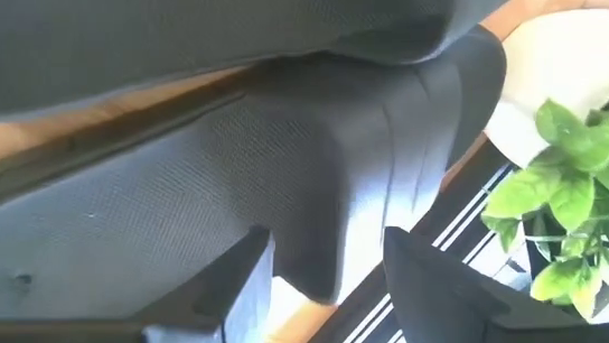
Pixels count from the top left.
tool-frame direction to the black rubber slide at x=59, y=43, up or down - up
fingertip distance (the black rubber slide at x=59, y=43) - 103 mm
